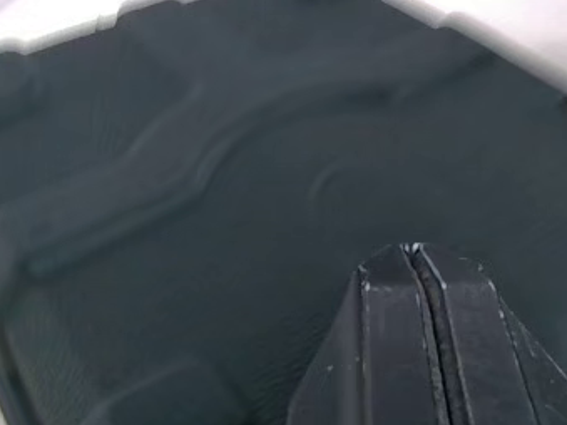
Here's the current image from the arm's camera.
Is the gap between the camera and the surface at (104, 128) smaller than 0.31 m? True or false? True
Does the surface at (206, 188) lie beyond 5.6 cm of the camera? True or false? True
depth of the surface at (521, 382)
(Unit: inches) 2.4 in
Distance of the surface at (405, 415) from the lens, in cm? 5.9 cm
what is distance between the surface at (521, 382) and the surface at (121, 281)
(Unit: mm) 80 mm
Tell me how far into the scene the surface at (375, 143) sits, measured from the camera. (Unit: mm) 141 mm
